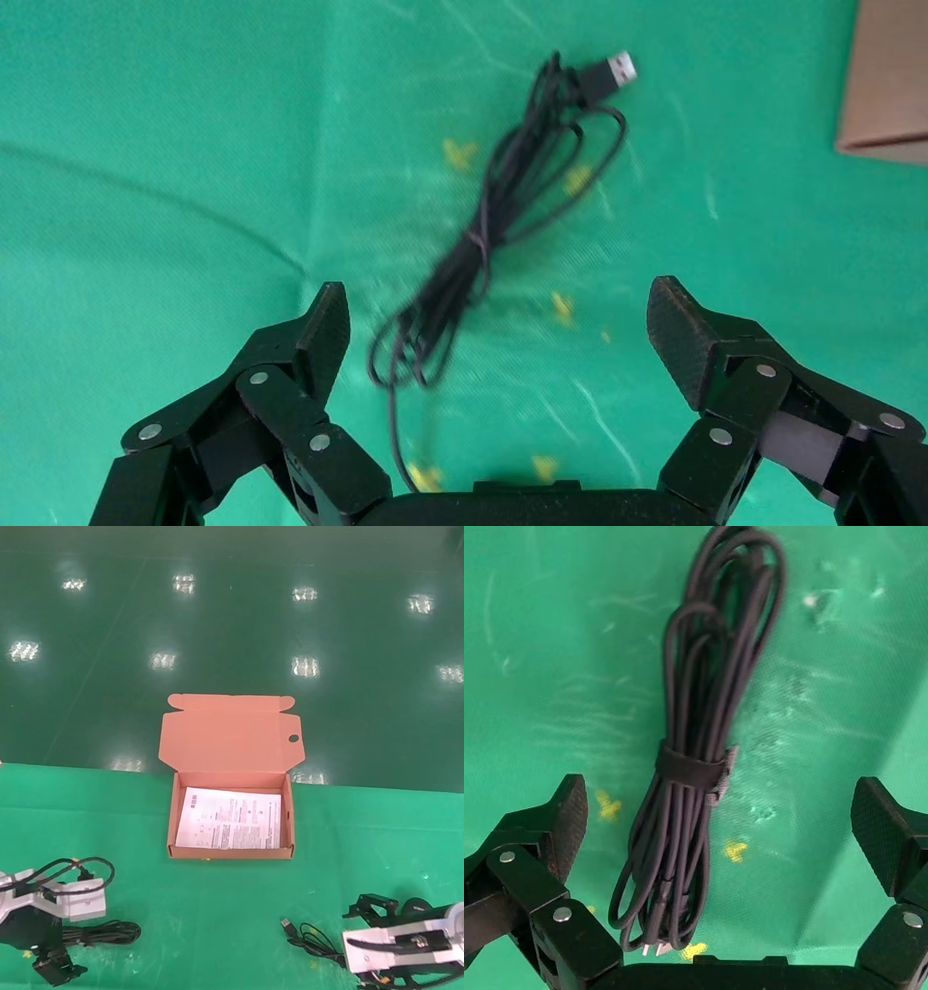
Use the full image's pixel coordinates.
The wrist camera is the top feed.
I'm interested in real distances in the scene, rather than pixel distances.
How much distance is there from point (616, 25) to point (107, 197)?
0.22 meters

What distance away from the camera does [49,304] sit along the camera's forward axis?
0.18 meters

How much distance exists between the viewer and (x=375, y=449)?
21.5 centimetres

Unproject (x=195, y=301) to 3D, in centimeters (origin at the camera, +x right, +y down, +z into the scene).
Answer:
(-10.8, 1.3, 18.8)

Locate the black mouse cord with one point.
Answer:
(493, 231)

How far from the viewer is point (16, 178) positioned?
16.8cm

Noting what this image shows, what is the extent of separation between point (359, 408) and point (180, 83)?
148 mm

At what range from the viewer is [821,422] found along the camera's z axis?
0.09m

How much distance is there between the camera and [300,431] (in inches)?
3.27

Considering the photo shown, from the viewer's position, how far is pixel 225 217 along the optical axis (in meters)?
0.19

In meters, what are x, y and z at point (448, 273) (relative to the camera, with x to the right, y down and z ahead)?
(-0.008, 0.002, 0.208)

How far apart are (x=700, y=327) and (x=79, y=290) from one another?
0.696 ft

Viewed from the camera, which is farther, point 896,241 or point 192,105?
point 896,241

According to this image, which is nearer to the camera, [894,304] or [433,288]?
[433,288]

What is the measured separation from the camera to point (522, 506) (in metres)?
0.07

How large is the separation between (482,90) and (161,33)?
0.12 metres

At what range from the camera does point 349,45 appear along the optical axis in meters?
0.19
